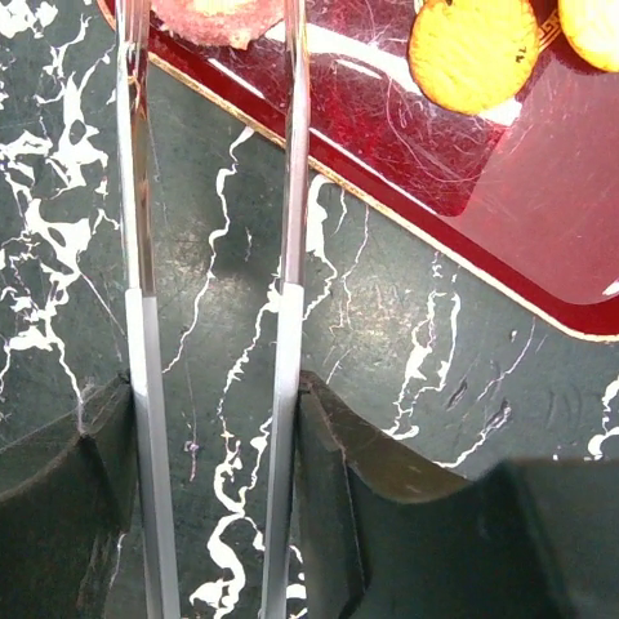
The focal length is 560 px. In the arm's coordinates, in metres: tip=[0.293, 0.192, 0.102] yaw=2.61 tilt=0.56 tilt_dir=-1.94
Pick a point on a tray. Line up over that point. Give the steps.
Tray: at (592, 192)
Where the gripper would land: (245, 291)
Offset right in the picture ≈ 0.129 m
Offset up in the picture ≈ 0.040 m
Picture right, in the arm's axes = (cos(yaw), sin(yaw)) = (cos(2.61), sin(2.61)) = (-0.862, 0.507)
Picture up, in the arm's axes = (-sin(yaw), cos(yaw)) = (-0.507, -0.862)
Move = offset right × picture right + offset up × picture up = 0.129 × (-0.862, 0.507) + 0.040 × (-0.507, -0.862) = (-0.131, 0.031) m
Goal = tip + move = (0.293, 0.192) + (-0.131, 0.031) = (0.162, 0.223) m
Distance to move = √((-0.131)² + 0.031²) = 0.135 m
Lined up before the move (within 0.02 m)? 0.135 ≥ 0.02, so no
